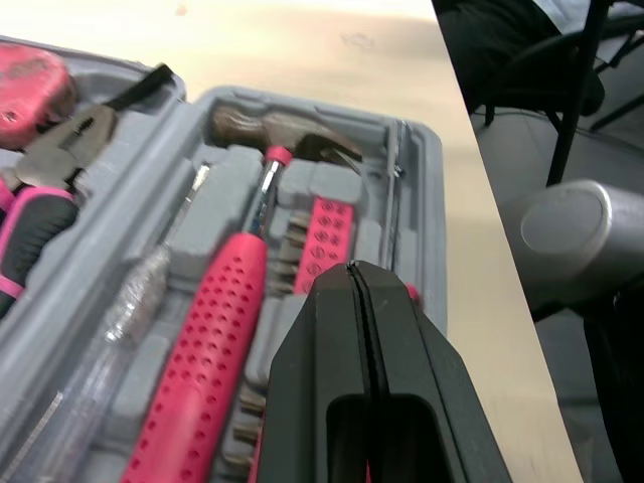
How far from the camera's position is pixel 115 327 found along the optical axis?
0.414 feet

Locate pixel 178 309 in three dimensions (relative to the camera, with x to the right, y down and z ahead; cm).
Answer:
(-4.9, 2.2, 13.5)

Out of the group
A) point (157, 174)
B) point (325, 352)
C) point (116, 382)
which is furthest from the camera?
point (157, 174)

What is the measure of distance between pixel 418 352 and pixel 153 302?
0.329ft

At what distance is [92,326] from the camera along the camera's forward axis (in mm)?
123

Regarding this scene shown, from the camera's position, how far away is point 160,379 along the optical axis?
121 mm

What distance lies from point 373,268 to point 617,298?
0.840 feet

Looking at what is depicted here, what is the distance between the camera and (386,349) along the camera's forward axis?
0.063m

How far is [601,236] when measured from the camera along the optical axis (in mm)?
261

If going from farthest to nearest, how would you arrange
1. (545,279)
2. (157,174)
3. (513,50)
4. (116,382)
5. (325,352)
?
(513,50)
(545,279)
(157,174)
(116,382)
(325,352)

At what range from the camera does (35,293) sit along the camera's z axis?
12.6 centimetres

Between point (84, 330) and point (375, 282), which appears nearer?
point (375, 282)

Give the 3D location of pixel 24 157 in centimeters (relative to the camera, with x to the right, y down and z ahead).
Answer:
(-12.7, -3.7, 16.6)

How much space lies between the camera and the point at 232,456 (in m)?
0.108

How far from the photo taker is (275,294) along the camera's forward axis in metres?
0.141

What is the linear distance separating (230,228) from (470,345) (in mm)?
101

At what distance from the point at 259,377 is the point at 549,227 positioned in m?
0.259

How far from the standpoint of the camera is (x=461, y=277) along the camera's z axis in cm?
16.5

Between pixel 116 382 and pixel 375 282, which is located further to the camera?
pixel 116 382

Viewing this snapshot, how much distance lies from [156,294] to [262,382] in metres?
0.048

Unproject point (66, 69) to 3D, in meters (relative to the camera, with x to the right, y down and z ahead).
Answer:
(-0.129, -0.088, 0.196)

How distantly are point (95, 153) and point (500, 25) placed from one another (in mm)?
894

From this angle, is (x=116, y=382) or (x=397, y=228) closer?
(x=116, y=382)
